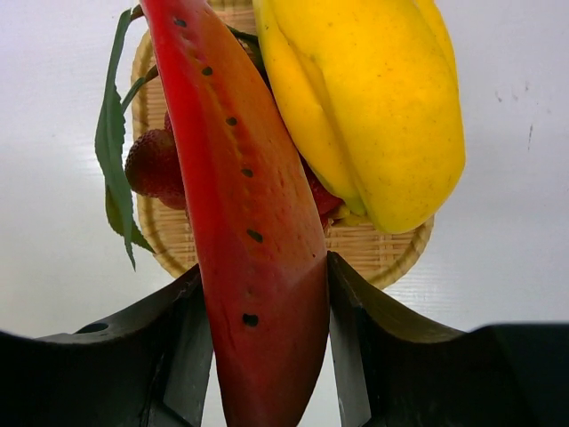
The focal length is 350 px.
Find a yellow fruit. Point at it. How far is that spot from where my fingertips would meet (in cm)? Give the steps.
Where the fingertips would meet: pixel (273, 261), depth ≈ 14.9 cm
Yellow fruit: pixel (362, 70), depth ≈ 12.1 cm
Forward = object depth - fingertip depth = 12.1 - 14.9 = -2.8 cm
Right of the fingertips ≈ 3.2 cm
Down from the fingertips ≈ -7.0 cm
Total distance = √(forward² + right² + down²) = √((-2.8)² + 3.2² + (-7.0)²) = 8.2 cm
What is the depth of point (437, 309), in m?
0.254
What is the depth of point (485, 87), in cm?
23.2
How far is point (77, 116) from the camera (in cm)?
25.0
